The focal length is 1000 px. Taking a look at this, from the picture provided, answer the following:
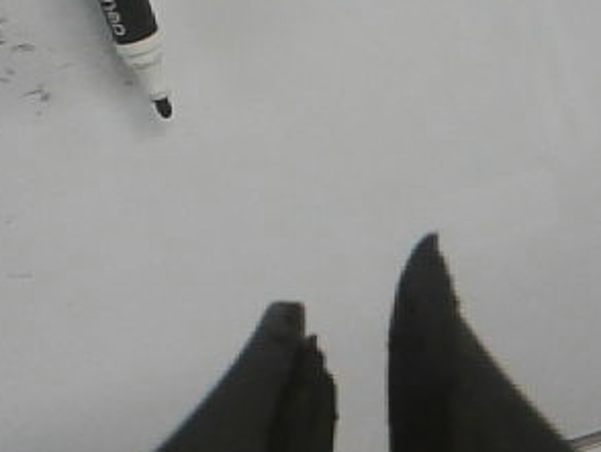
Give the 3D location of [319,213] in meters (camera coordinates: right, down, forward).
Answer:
(0.007, -0.005, 0.376)

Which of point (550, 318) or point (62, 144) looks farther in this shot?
point (550, 318)

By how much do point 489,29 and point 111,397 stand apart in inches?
7.92

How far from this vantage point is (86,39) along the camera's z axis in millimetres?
331

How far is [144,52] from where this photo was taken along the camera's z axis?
311 millimetres

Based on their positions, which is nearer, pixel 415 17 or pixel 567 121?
pixel 415 17

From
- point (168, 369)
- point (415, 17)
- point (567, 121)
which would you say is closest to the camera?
point (415, 17)

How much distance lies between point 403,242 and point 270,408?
0.971ft

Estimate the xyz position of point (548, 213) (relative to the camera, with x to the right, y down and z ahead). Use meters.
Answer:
(0.098, -0.005, 0.390)

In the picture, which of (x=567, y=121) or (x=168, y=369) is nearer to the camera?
(x=567, y=121)

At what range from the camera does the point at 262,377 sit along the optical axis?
4.03 inches

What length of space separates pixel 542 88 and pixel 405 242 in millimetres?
79

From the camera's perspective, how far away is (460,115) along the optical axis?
0.364 metres

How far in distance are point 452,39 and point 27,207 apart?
0.525 feet

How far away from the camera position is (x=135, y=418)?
0.407 meters

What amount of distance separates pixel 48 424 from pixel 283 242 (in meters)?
0.115

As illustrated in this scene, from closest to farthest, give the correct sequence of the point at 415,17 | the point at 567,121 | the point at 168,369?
the point at 415,17, the point at 567,121, the point at 168,369

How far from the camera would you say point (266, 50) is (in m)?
0.342

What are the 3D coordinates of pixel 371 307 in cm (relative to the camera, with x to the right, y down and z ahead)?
(2.8, 3.2, 40.1)

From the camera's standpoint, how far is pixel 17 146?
0.346 metres

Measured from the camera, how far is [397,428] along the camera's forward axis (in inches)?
4.48

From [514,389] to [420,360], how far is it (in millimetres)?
12

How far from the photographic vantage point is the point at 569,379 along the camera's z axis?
436 mm
